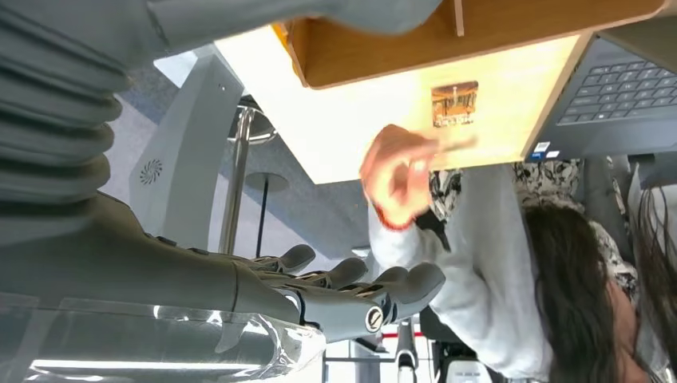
<question>depth check: the spot at pixel (465, 361) beyond the spot at pixel (353, 34)?
1: Yes 2: No</question>
<answer>1</answer>
<question>distance from the spot at pixel (465, 361) to the spot at pixel (353, 34)?
1: 398 centimetres 2: 212 centimetres</question>
<answer>2</answer>
